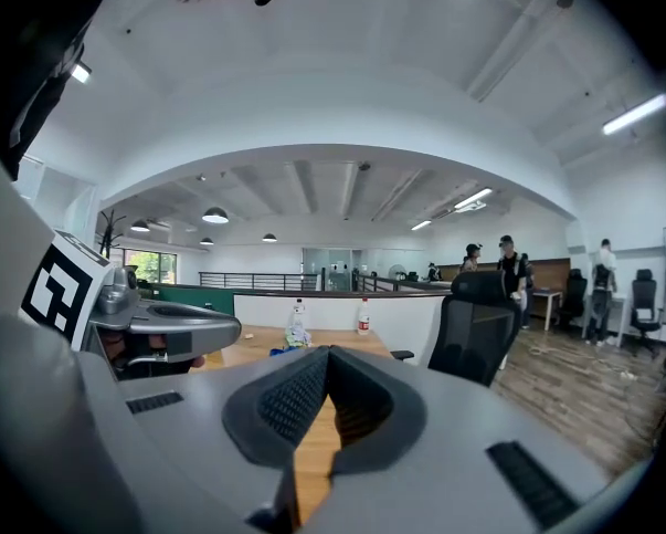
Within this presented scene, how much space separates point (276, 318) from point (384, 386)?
42.28 inches

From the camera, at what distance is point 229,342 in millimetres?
140

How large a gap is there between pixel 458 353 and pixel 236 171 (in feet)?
14.99

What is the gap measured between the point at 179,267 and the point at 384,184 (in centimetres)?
726.9

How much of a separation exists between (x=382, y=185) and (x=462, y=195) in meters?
2.03

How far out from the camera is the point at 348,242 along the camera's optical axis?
5714mm

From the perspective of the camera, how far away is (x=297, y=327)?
0.82m

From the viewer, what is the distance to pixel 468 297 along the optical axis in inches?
30.70

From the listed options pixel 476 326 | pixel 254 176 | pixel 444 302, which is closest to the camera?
pixel 476 326

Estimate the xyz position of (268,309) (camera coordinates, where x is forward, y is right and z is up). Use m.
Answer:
(1.025, -0.415, -0.274)

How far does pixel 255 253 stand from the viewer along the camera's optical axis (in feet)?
18.93

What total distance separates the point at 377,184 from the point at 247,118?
136.14 inches

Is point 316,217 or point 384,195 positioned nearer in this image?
point 384,195

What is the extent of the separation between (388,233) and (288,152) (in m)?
4.93

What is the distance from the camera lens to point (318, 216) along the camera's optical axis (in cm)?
571.9

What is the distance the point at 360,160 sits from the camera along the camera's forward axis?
1.31 metres

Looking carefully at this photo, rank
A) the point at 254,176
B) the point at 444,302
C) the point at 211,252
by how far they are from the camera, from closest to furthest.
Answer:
the point at 444,302
the point at 254,176
the point at 211,252

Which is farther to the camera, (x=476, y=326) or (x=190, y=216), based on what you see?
(x=190, y=216)

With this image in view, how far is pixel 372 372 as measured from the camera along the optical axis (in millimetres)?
77

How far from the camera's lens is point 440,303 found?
1.03 meters

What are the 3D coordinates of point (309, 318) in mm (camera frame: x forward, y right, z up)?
(1032, -147, -331)

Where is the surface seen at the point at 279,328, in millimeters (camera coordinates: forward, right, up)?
(997, -335, -394)

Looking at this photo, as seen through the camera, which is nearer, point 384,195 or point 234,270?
point 384,195
